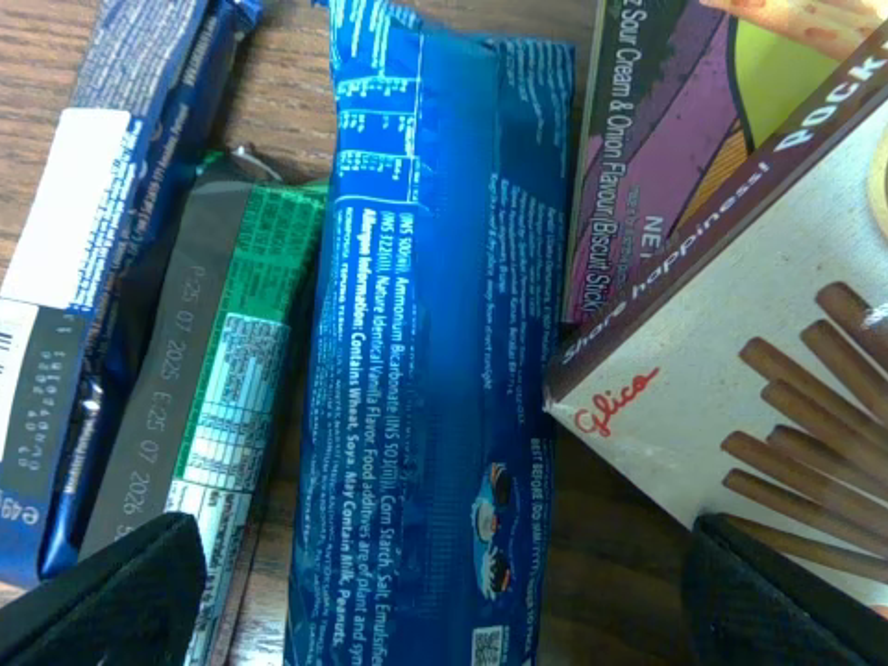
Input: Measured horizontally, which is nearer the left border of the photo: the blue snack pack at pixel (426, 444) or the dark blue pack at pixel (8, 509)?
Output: the dark blue pack
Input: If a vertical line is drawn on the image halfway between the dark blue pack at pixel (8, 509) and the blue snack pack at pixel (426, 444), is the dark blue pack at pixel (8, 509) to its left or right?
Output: left
